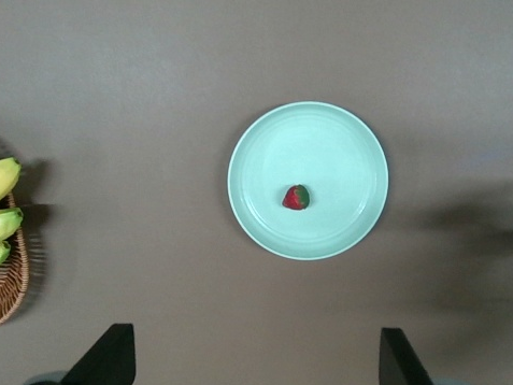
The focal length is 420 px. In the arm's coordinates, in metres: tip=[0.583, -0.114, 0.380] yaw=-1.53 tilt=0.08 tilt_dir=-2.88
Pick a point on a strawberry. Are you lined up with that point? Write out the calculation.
Strawberry: pixel (296, 200)
Where the gripper would land: (270, 192)
Gap right in the image ≈ 0.031 m
Gap up in the image ≈ -0.005 m
Image right, in the arm's axes = (cos(yaw), sin(yaw)) = (cos(-1.53), sin(-1.53)) = (0.041, -0.999)
Image up, in the arm's axes = (-sin(yaw), cos(yaw)) = (0.999, 0.041)
Move = gap right · image right + gap up · image up = 0.031 · (0.041, -0.999) + (-0.005) · (0.999, 0.041) = (-0.004, -0.031) m
New position = tip + move = (0.583, -0.114) + (-0.004, -0.031) = (0.579, -0.145) m
Length of the move = √((-0.004)² + (-0.031)²) = 0.031 m
Lined up (within 0.02 m)? 0.031 ≥ 0.02, so no
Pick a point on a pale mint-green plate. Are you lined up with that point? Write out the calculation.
Pale mint-green plate: pixel (315, 145)
Where the gripper would land: (270, 192)
Gap right in the image ≈ 0.058 m
Gap up in the image ≈ 0.060 m
Image right, in the arm's axes = (cos(yaw), sin(yaw)) = (cos(-1.53), sin(-1.53)) = (0.041, -0.999)
Image up, in the arm's axes = (-sin(yaw), cos(yaw)) = (0.999, 0.041)
Move = gap right · image right + gap up · image up = 0.058 · (0.041, -0.999) + 0.060 · (0.999, 0.041) = (0.062, -0.055) m
New position = tip + move = (0.583, -0.114) + (0.062, -0.055) = (0.645, -0.169) m
Length of the move = √(0.062² + (-0.055)²) = 0.083 m
Lined up (within 0.02 m)? 0.083 ≥ 0.02, so no
